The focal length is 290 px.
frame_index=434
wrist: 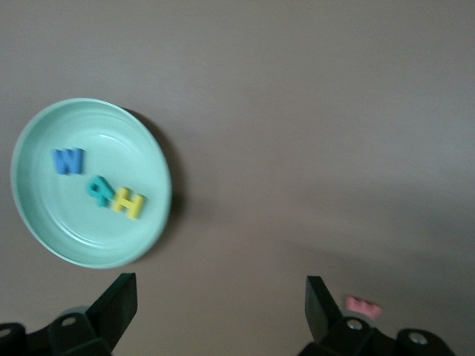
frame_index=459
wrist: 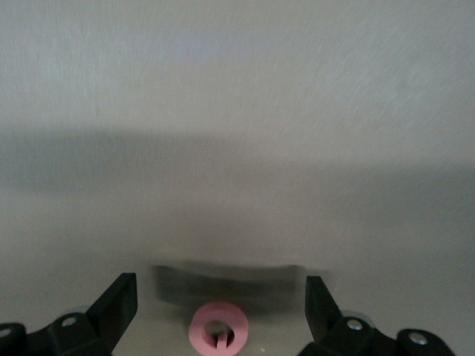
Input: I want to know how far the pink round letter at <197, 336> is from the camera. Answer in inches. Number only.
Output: 6
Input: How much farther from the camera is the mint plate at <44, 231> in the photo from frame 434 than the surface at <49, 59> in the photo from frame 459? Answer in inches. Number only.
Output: 9
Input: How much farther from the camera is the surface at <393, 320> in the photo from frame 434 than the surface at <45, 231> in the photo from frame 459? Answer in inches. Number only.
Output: 7
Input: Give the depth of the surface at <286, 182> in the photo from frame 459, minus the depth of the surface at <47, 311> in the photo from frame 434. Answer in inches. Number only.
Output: -10
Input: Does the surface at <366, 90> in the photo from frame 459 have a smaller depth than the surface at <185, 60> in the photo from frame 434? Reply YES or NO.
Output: YES
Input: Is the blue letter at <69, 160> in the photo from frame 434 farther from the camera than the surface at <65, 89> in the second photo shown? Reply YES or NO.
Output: YES
